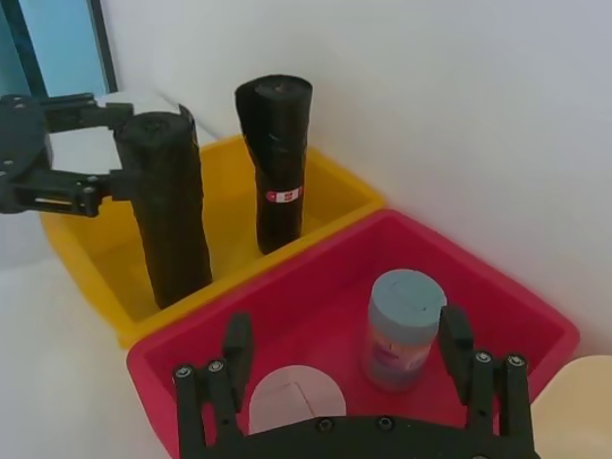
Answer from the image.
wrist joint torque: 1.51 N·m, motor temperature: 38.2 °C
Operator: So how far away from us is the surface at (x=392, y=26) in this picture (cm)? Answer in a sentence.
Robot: The distance from the camera to the surface at (x=392, y=26) is 33.2 cm.
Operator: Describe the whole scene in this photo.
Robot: A yellow bin and a red bin sit next to each other on a pale surface by a white wall. Dark, upright items stand in the yellow bin, while the red one holds lidded containers. Black gripper parts show at the bottom, and another dark mechanical gripper reaches in from the left.
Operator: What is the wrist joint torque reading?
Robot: The wrist joint torque is 1.51 N·m.
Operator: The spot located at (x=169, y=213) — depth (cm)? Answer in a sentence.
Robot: In camera coordinates, the spot located at (x=169, y=213) has a depth of 29.6 cm.
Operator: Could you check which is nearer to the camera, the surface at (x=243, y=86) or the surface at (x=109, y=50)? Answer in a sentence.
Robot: Weighing the surface at (x=243, y=86) against the surface at (x=109, y=50) for camera distance, the nearer is the surface at (x=243, y=86).
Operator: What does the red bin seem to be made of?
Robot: Smooth, hard plastic
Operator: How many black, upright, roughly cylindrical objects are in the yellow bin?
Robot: There are two black upright objects in the yellow bin.
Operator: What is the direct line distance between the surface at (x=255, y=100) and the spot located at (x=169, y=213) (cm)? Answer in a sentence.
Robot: Measured in 3D, the distance from the surface at (x=255, y=100) to the spot located at (x=169, y=213) is 9.8 cm.
